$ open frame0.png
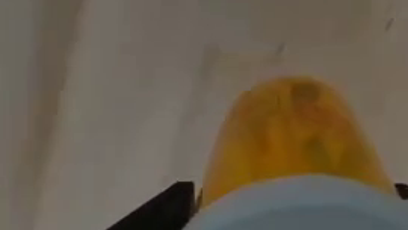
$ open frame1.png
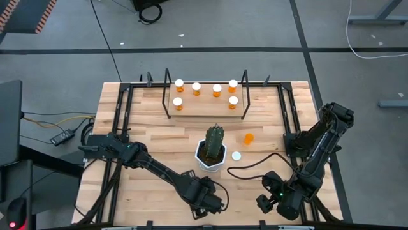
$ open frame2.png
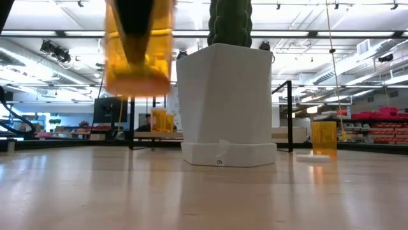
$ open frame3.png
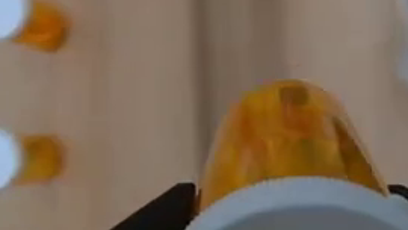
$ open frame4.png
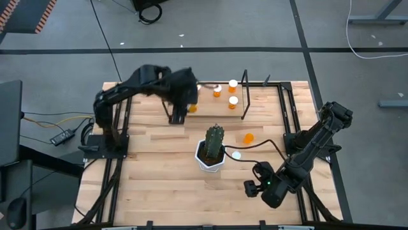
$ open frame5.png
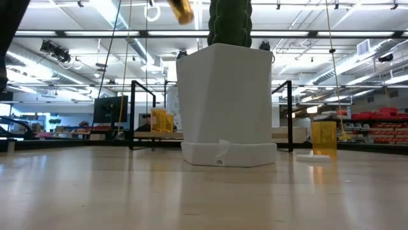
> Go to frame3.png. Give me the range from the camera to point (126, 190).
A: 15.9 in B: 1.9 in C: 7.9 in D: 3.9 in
A
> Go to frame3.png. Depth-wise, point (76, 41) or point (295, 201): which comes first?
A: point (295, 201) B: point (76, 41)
A
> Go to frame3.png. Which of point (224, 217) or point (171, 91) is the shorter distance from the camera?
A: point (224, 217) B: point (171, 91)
A
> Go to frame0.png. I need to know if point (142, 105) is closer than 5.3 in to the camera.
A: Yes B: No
B
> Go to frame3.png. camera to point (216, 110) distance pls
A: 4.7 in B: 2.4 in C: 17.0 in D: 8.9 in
C
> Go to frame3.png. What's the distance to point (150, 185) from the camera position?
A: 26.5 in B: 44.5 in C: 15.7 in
C
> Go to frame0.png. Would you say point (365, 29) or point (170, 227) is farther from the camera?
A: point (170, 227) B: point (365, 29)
B
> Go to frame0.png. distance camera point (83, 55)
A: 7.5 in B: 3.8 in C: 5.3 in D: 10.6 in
A
